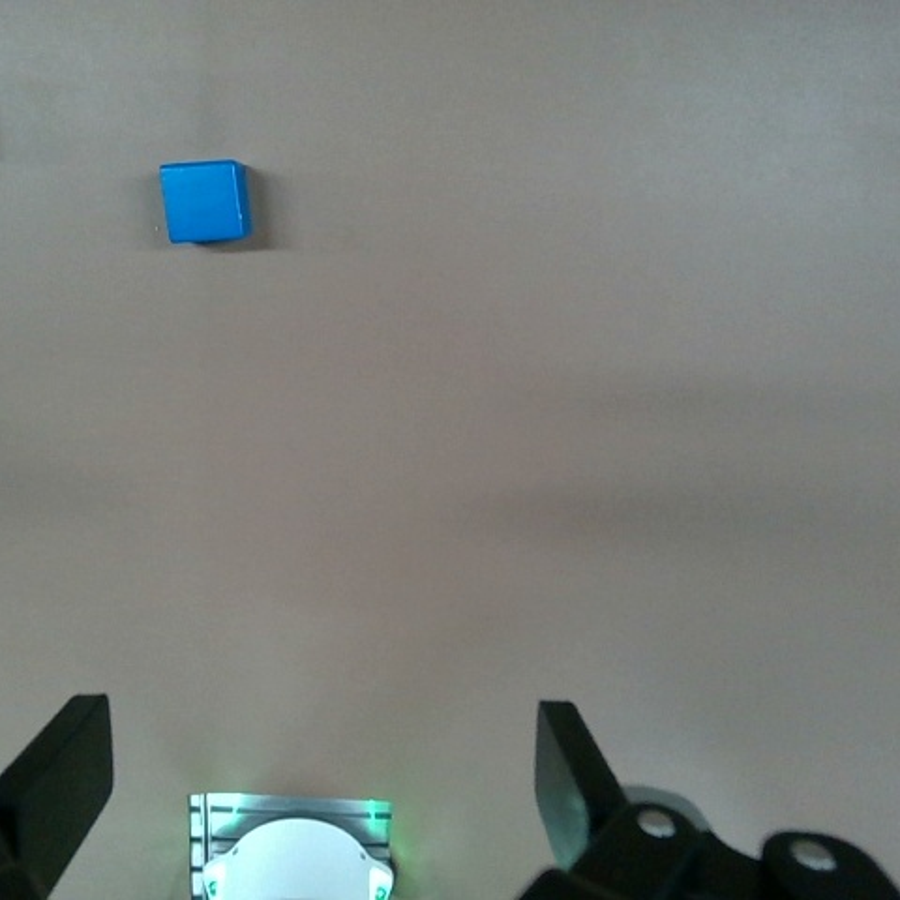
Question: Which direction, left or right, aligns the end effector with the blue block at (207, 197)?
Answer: left

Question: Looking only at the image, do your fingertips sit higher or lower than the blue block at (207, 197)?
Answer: lower

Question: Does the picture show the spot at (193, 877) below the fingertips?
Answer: yes

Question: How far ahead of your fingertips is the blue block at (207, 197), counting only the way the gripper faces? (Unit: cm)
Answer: 34

